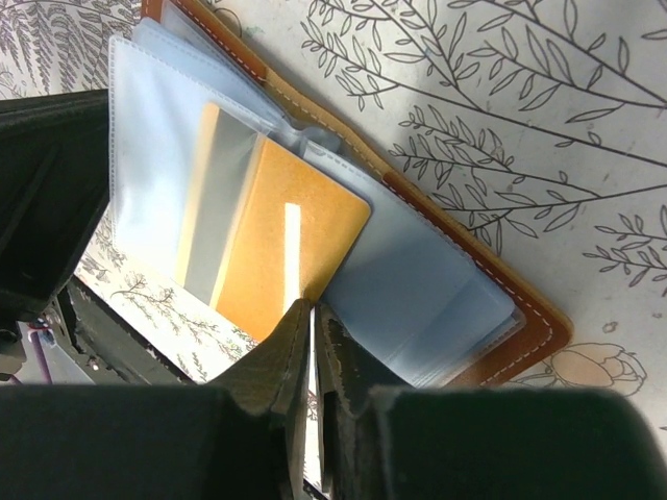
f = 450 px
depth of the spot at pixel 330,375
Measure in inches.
About 3.4in from the camera.
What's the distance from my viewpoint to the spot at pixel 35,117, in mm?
I'd estimate 133mm.
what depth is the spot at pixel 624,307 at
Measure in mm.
Somewhere near 99mm.
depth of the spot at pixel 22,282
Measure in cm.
The spot at pixel 22,282 sits about 14.7cm away.
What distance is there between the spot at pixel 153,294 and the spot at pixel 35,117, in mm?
127mm or so.
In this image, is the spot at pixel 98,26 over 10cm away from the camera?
Yep
